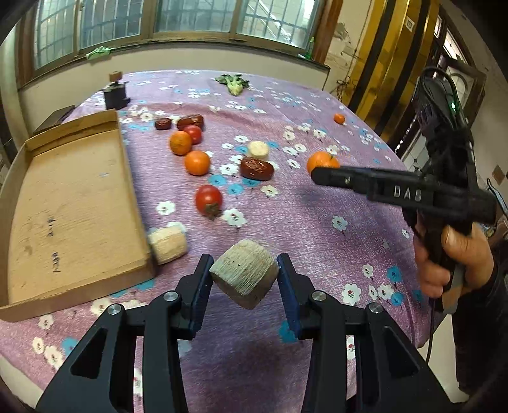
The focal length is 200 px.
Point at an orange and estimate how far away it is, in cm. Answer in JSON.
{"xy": [196, 159], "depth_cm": 22.1}
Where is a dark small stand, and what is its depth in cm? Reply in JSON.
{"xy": [115, 96], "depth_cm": 30.9}
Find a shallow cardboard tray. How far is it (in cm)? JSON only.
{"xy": [80, 235], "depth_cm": 14.5}
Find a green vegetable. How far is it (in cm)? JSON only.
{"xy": [235, 84], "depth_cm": 46.8}
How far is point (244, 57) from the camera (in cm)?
105.7
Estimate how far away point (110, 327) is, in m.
0.051
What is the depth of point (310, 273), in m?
0.174
